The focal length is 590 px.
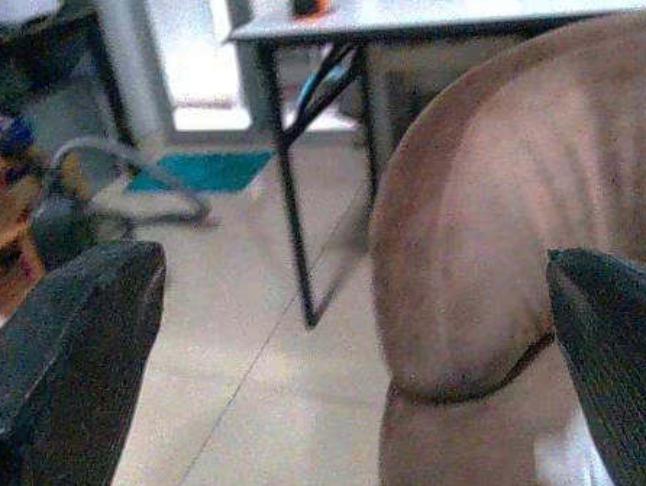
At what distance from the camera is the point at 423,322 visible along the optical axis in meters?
0.62

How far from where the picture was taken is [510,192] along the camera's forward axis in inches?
25.30

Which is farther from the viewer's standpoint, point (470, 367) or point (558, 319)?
point (470, 367)

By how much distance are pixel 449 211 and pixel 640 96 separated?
0.28 metres

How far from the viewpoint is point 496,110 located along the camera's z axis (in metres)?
0.66

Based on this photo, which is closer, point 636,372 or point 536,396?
point 636,372

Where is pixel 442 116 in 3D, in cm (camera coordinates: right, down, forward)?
(13.6, -14.3, 66.3)

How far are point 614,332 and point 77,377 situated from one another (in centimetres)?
7.1

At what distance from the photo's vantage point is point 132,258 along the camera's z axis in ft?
0.29

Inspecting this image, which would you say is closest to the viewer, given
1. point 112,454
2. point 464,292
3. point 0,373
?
point 0,373

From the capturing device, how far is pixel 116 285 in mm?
80

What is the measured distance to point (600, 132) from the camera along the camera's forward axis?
67.7 cm

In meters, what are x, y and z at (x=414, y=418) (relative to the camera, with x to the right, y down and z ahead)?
(0.101, 0.193, 0.659)

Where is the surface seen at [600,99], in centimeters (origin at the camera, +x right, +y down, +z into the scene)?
(32.2, -16.6, 67.7)

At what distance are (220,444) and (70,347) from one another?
1.10 metres

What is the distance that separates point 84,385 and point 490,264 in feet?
1.95

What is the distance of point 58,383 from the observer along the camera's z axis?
0.212 feet

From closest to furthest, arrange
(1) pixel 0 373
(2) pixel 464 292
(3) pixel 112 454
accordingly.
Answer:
(1) pixel 0 373 → (3) pixel 112 454 → (2) pixel 464 292

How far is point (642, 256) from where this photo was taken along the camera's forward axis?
2.329 feet

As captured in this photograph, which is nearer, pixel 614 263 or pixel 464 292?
pixel 614 263

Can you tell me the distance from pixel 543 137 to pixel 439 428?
0.34m

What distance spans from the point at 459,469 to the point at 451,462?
0.01 metres

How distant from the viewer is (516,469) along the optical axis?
566 mm
